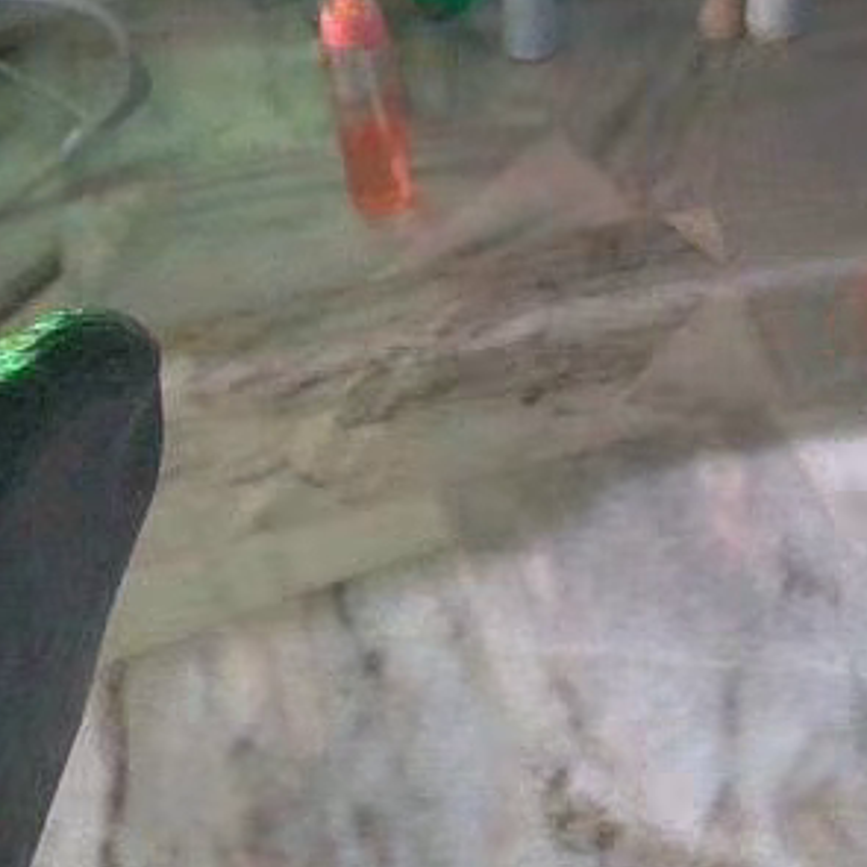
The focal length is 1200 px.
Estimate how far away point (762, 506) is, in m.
1.003
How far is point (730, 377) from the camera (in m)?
1.122
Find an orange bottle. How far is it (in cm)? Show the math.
Position in the image: (357, 45)
Opposite edges: (334, 102), (403, 88)
Span in pixels = sqrt((403 - 334)^2 + (102 - 88)^2) = 70 px
True span: about 7.9 cm
Distance = focal length * true span / span in pixels = 1200 * 7.9 / 70 = 135.4 cm
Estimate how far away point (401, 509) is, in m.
1.030
